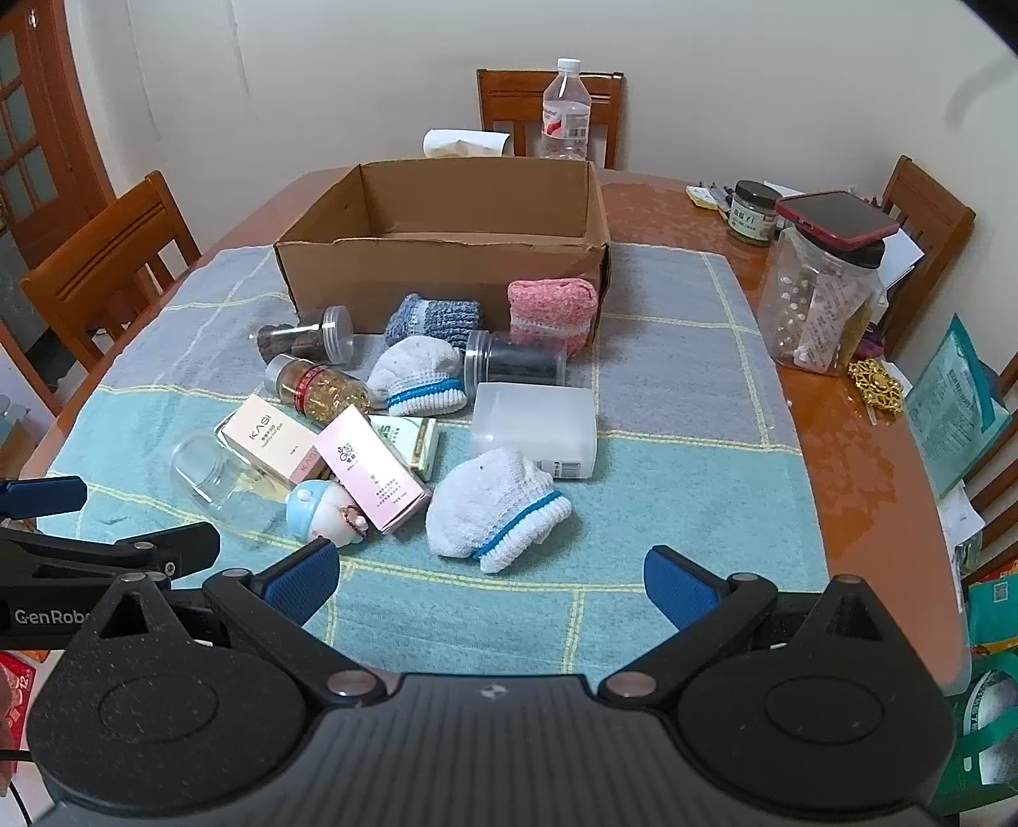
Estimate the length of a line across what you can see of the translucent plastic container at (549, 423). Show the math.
Actual span ≈ 8.2 cm
Edges: (471, 426), (596, 434)
Span in the image = √((596 − 471)² + (434 − 426)²) = 125 px
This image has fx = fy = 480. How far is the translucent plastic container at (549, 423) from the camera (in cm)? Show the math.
Depth = focal length × actual span / span in the image = 480 × 8.2 / 125 = 31.5 cm
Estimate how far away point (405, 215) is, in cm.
55.6
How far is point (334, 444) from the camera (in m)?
0.30
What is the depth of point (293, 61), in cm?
102.3
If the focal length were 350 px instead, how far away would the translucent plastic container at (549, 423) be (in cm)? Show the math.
Depth = focal length × actual span / span in the image = 350 × 8.2 / 125 = 23.0 cm
